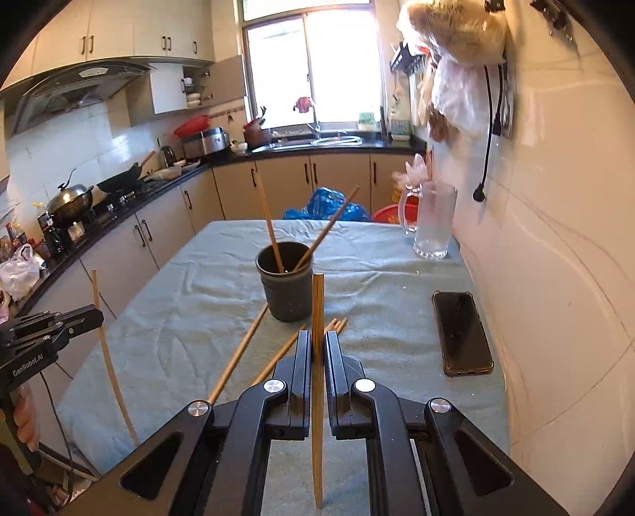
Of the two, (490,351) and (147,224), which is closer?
(490,351)

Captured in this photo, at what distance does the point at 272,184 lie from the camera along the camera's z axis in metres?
1.517

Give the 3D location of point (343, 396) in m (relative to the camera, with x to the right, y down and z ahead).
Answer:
(0.010, 0.040, 0.071)

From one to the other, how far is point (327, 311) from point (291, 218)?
619 millimetres

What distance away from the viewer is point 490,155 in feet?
1.517

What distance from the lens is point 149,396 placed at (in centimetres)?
26.3

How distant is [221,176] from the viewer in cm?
154.2

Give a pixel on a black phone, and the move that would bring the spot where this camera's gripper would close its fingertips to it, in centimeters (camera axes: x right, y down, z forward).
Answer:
[462, 333], offset (22.3, 5.1, 17.7)

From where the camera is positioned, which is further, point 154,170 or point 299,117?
point 299,117

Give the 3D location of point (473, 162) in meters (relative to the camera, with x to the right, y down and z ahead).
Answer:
(0.503, -0.349, 0.580)

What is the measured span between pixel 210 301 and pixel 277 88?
2012 mm

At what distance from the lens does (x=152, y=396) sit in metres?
0.264

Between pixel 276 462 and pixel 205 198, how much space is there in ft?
5.384

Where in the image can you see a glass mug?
[432,222]

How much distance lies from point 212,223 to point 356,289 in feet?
1.697

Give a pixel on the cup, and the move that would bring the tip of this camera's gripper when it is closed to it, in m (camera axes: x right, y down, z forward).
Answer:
(286, 293), offset (-0.037, -0.011, 0.205)

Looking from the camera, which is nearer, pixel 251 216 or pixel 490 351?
pixel 490 351

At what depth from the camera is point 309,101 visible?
1.418m

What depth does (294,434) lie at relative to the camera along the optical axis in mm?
61

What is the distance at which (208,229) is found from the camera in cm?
68.2

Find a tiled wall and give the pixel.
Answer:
(556,278)
